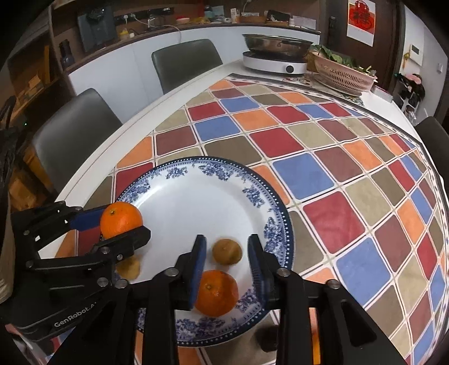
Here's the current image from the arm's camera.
Q: Determine whether the brown kiwi at (226, 251) or the orange at (217, 297) is closer to the camera.
A: the orange
Q: What's the minimum gripper opening that fits around the brown kiwi at (226, 251) in centimetres? Roughly is fine.
A: 3 centimetres
Q: What's the distance from my viewpoint to the plate at (215, 198) in centimetres? Roughly is fine.
A: 20 centimetres
